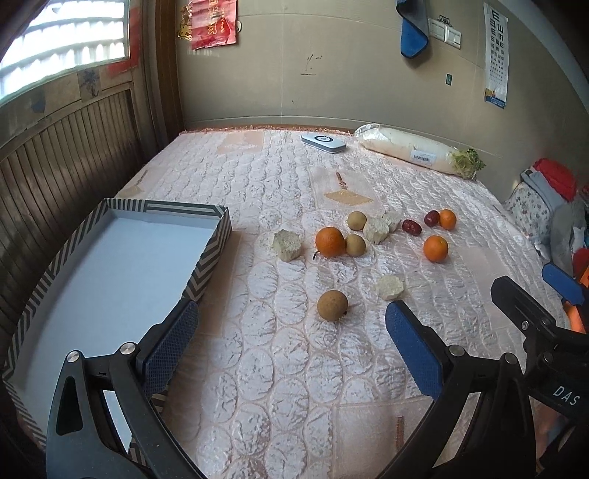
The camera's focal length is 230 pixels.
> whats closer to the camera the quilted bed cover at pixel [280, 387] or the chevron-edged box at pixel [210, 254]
the quilted bed cover
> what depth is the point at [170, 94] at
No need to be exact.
about 58 centimeters
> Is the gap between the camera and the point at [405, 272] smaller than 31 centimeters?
yep
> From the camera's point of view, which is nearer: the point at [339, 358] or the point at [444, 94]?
the point at [339, 358]
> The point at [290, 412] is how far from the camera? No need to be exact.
about 13 centimeters
